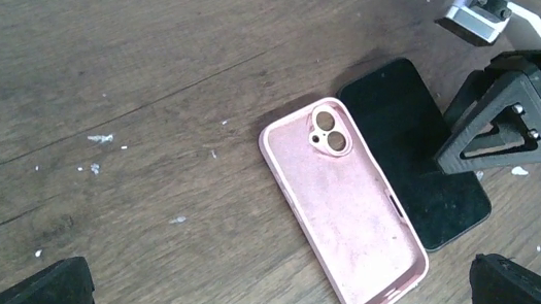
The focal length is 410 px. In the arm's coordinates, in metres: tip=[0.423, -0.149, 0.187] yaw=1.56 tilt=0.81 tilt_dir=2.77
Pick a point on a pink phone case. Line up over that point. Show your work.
Pink phone case: at (361, 235)
Spot straight below the gripper: (185, 269)
Offset right in the picture ≈ 0.126 m
Offset up in the picture ≈ 0.021 m
Picture right, in the arm's axes = (cos(yaw), sin(yaw)) = (cos(1.56), sin(1.56)) = (0.011, 1.000)
Picture up, in the arm's axes = (-sin(yaw), cos(yaw)) = (-1.000, 0.011)
Move = offset right × picture right + offset up × picture up = 0.126 × (0.011, 1.000) + 0.021 × (-1.000, 0.011) = (-0.020, 0.126) m
New position = tip + move = (0.423, -0.149) + (-0.020, 0.126) = (0.403, -0.023) m
Distance to move = √((-0.020)² + 0.126²) = 0.128 m
Lined up to begin with (within 0.02 m)? 0.128 ≥ 0.02, so no
